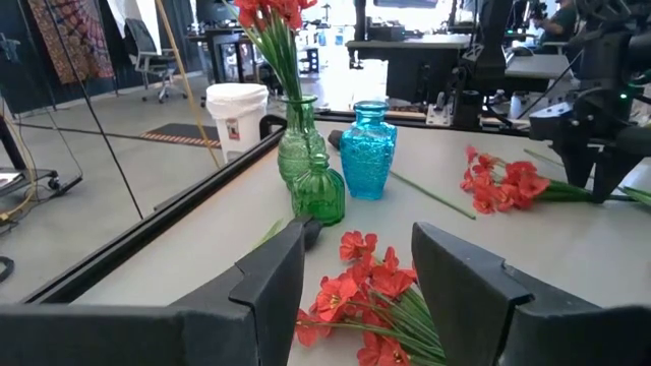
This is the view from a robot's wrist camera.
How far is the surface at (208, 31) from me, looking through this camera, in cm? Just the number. 337.4
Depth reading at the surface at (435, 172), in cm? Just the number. 53.6
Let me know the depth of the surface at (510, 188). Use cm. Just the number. 42.6
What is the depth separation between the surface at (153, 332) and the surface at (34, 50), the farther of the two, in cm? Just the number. 356.9
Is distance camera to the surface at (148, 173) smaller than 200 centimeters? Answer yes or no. no
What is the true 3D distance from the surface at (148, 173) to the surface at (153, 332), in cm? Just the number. 297.4
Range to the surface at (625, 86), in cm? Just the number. 37.7
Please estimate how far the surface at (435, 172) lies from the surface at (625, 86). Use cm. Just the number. 24.9
